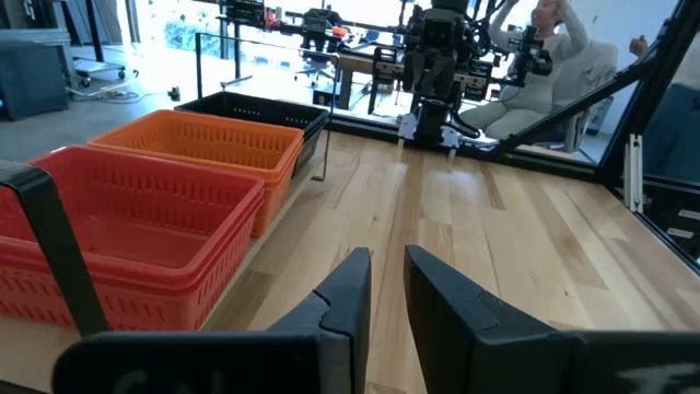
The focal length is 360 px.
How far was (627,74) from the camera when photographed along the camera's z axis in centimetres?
64.1

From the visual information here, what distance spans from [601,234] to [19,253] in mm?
663

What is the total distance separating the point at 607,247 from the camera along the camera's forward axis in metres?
0.510

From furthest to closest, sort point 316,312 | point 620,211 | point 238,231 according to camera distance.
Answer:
1. point 620,211
2. point 238,231
3. point 316,312

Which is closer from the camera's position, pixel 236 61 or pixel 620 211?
pixel 620 211

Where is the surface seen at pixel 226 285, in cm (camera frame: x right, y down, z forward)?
(-9.0, 6.0, 25.2)

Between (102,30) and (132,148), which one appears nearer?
(132,148)

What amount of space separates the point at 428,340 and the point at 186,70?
197.92 inches

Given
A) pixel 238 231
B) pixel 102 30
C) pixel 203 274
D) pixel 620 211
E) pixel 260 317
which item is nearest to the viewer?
pixel 203 274

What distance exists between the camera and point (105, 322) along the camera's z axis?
0.482ft

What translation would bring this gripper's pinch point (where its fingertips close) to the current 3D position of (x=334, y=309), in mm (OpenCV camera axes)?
(-14, 1, -43)

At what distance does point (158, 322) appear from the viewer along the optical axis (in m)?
0.189

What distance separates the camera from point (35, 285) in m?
0.194

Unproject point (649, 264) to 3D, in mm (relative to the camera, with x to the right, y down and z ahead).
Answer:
(408, 88, 482)

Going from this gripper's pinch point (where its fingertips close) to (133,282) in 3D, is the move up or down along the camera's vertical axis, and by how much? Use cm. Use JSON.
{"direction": "down", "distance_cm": 2.1}

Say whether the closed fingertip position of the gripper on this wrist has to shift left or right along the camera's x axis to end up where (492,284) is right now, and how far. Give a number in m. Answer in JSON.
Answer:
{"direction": "right", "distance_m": 0.148}

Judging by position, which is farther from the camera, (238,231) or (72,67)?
(72,67)

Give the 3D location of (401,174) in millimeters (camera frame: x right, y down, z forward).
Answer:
(88, -46, 639)

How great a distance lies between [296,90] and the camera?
3475 mm

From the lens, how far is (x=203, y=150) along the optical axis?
0.372 m

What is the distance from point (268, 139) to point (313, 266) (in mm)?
142

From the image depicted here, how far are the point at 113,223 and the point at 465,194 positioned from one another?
49.8 cm

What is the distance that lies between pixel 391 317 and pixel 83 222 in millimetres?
277

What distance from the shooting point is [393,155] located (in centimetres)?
71.3

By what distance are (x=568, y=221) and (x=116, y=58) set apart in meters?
5.627

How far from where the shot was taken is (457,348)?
0.065m

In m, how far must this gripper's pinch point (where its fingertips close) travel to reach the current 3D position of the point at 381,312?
0.252
